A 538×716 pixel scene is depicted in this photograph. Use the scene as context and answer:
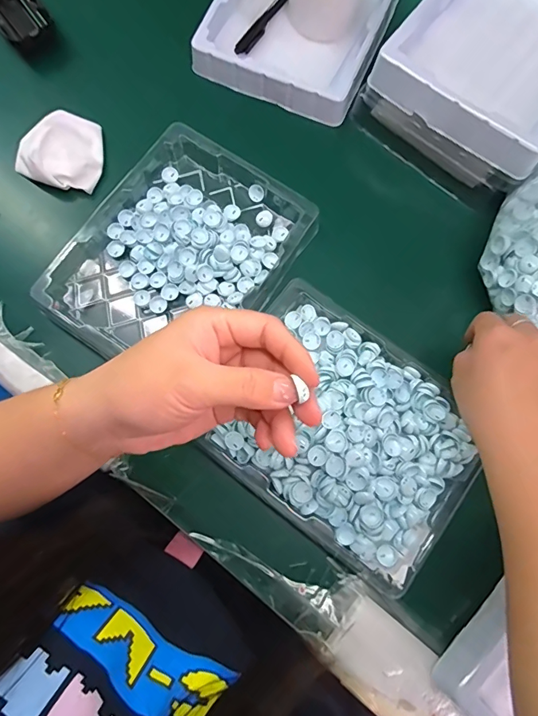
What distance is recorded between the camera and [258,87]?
43.8 centimetres

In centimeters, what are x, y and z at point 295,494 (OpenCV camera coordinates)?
(2.1, 10.8, 33.7)

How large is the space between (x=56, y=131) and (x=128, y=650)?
0.431m

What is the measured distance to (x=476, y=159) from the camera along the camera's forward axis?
15.44 inches

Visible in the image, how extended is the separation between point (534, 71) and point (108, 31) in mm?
562

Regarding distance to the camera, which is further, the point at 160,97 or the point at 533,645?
the point at 160,97

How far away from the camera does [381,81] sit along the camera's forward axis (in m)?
0.391

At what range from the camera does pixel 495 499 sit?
276 mm

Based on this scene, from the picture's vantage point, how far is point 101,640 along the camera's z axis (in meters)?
0.228

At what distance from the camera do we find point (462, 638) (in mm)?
330

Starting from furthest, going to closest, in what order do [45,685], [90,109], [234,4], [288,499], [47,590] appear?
[90,109] > [234,4] > [288,499] > [47,590] > [45,685]

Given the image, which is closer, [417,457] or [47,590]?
[47,590]

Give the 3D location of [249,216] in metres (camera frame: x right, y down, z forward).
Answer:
(-0.019, -0.138, 0.415)

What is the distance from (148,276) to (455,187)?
325mm

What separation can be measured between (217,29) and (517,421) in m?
0.488

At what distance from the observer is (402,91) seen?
38.5 cm

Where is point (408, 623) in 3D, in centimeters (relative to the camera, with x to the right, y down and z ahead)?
(11.3, 21.6, 34.5)

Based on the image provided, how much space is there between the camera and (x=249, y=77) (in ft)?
1.426

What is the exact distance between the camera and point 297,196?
1.306ft

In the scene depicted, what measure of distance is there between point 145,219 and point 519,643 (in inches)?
16.81

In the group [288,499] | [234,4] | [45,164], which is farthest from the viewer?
[234,4]

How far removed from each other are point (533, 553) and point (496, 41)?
1.465 ft

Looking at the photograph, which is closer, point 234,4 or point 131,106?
point 234,4
